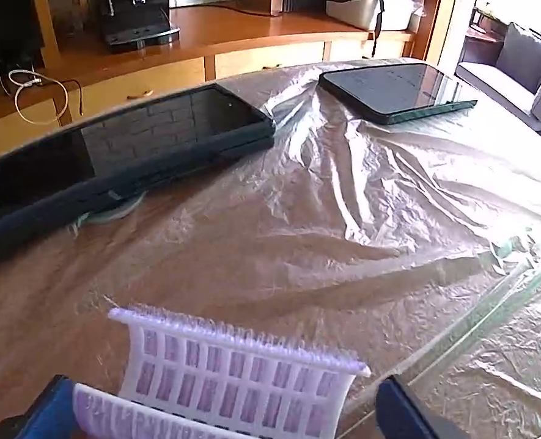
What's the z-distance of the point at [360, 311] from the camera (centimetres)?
13.5 centimetres

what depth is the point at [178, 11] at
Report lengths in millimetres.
1341 millimetres

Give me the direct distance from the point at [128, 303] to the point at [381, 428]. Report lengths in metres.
0.097 metres

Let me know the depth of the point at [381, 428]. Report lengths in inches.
3.8 inches

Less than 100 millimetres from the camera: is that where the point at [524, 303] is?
no

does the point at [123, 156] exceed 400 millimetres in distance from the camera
no

